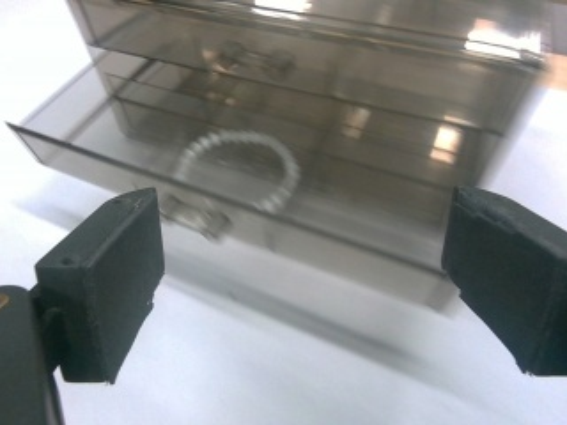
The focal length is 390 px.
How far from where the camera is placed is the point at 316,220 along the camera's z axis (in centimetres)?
22.8

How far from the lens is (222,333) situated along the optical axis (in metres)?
0.187

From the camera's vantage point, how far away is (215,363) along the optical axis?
0.584 ft

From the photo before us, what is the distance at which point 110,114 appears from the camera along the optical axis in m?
0.297

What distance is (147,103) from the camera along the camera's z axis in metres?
0.255

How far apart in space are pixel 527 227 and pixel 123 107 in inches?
9.89

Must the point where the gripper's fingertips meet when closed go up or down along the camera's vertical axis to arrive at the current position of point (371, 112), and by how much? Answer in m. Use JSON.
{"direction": "up", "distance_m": 0.054}

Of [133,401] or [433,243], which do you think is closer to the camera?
[133,401]

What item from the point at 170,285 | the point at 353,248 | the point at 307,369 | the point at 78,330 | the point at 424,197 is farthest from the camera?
the point at 424,197

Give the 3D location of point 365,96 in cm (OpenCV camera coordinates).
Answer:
(3.8, -5.3, 17.8)

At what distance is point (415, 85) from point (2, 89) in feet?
1.146

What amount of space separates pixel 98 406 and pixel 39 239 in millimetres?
110

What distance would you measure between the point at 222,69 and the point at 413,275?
0.137 metres

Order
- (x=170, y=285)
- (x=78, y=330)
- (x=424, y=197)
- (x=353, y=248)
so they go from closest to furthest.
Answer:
(x=78, y=330) < (x=353, y=248) < (x=170, y=285) < (x=424, y=197)

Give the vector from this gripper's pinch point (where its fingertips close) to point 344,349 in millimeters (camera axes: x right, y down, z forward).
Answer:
(22, 58, 69)

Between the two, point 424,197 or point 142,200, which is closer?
point 142,200

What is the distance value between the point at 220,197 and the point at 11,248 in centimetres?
14.8

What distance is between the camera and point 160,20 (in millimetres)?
191

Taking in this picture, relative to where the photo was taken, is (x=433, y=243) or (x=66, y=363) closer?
(x=66, y=363)

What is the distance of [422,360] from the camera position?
7.02 inches

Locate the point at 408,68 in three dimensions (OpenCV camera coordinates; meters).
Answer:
(0.052, -0.060, 0.161)

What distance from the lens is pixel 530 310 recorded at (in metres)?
0.074

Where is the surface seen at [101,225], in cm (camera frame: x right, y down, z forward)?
(-3.7, 0.3, 7.7)

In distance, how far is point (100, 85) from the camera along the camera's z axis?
0.768ft

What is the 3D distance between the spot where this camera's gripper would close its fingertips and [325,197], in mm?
130

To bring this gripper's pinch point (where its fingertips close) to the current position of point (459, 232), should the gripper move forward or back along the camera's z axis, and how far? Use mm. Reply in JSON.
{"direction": "back", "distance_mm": 20}

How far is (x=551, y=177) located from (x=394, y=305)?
0.487 ft
